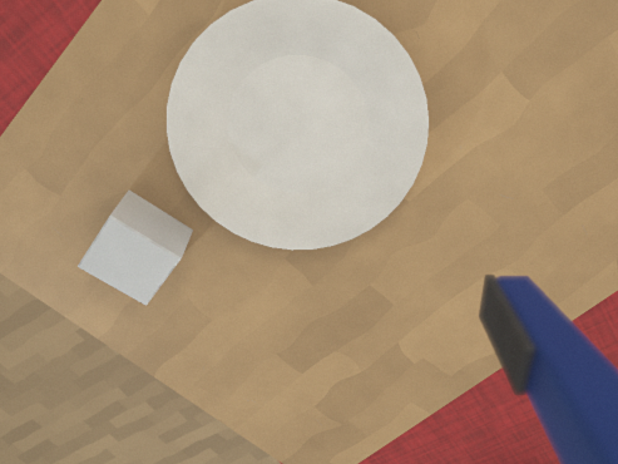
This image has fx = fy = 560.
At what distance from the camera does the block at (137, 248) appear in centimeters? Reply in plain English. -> The block at (137, 248) appears at a camera distance of 36.2 cm.
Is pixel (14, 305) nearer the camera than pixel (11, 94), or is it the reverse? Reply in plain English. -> Weighing pixel (14, 305) against pixel (11, 94) for camera distance, the nearer is pixel (11, 94).
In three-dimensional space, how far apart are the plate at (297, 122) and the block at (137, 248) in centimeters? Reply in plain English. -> As the crow flies, the plate at (297, 122) to the block at (137, 248) is 13.2 cm.
